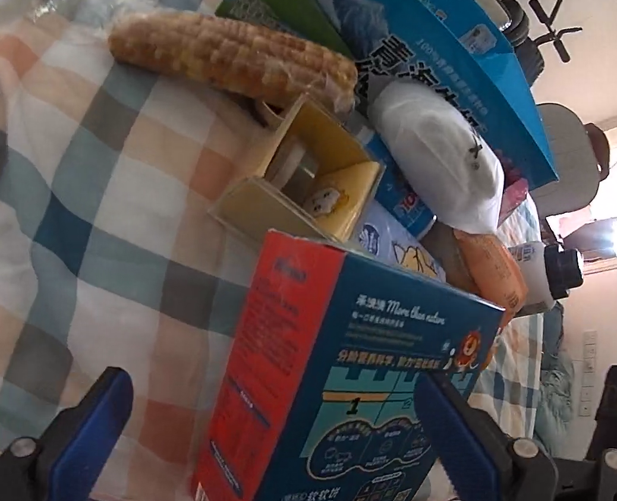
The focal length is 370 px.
estimated 3D distance, the spot at <243, 132> to the spot at <244, 188> (cm): 7
more distant of the spot at <572, 364> / the spot at <244, 188>: spot at <572, 364>
which farther the spot at <229, 199> or the spot at <371, 470>: spot at <229, 199>
foreground pick, the spot at <289, 85> vs the spot at <371, 427>: spot at <371, 427>
